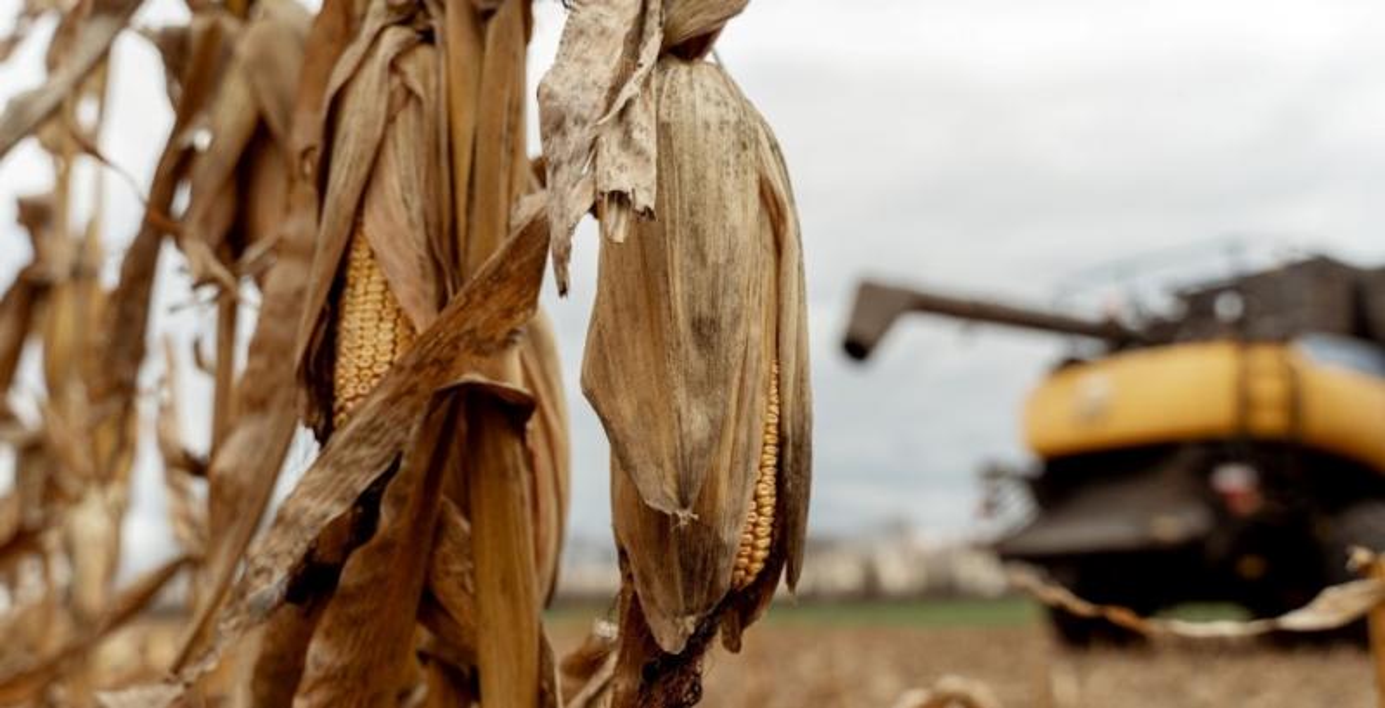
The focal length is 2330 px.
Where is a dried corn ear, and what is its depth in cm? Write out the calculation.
Location: (707, 366)
Opposite edges: (681, 651), (707, 64)
Span in pixels = sqrt((707 - 681)^2 + (651 - 64)^2) = 588 px
Physical span: about 22.0 cm
Distance = focal length * physical span / span in pixels = 2330 * 22.0 / 588 = 87.2 cm
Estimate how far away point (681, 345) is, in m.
0.864
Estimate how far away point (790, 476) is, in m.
0.892
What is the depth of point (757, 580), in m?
0.903
